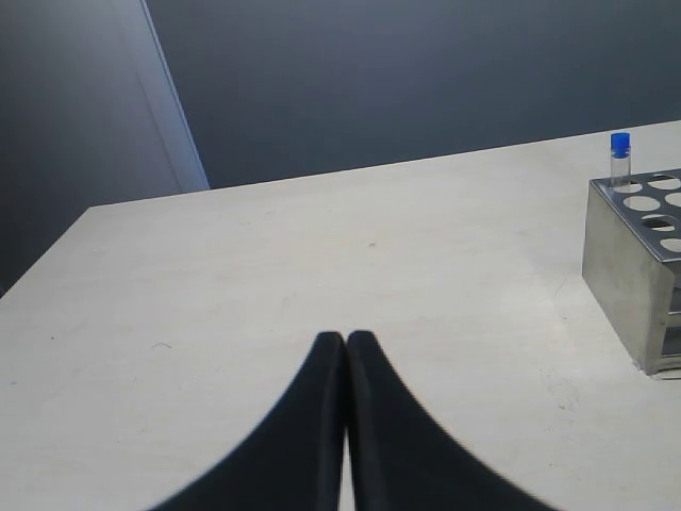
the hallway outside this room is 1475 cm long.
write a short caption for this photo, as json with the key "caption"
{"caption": "a mostly empty pale tabletop with a metal holder at the right edge"}
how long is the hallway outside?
1475 cm long
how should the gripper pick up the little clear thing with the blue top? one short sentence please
grip it gently near the top and lift it straight up.
The spot at (26, 127) is less than 700 millimetres from camera, true? (Y/N)
N.
Straight-line distance, the rack at (617, 267) to the spot at (282, 158)? A rough figure will do. Tell me briefly.
They're about 785 millimetres apart.
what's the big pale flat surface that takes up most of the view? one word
table
